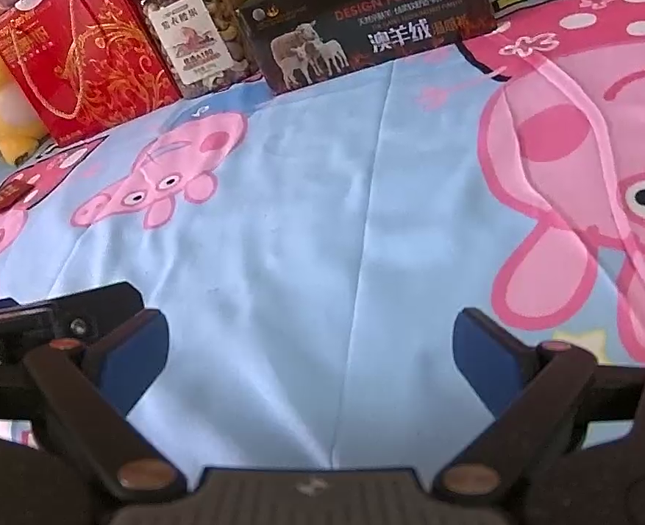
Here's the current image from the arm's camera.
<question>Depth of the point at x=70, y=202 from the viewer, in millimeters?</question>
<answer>447 millimeters</answer>
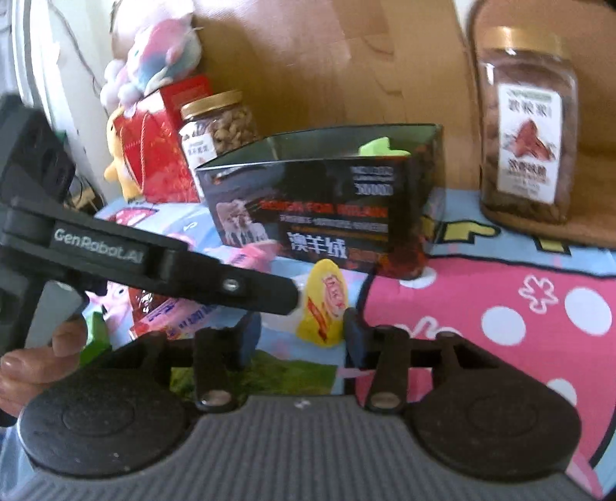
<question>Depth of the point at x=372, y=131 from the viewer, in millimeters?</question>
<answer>256 millimeters</answer>
